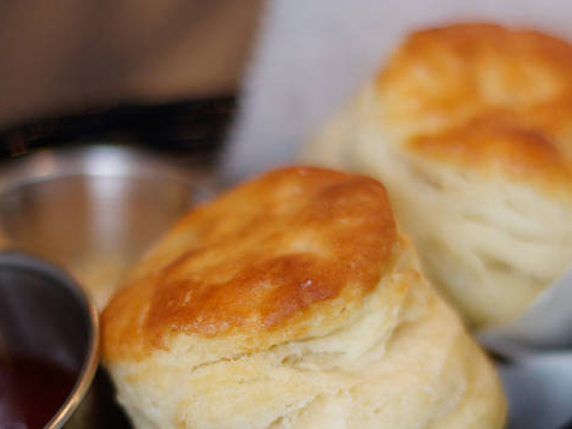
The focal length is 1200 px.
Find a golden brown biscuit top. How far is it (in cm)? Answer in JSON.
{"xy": [257, 263], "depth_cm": 21.2}
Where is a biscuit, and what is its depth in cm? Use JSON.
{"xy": [299, 344], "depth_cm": 20.8}
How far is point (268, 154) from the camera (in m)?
0.311
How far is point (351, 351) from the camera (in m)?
0.209
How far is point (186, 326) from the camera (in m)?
0.208
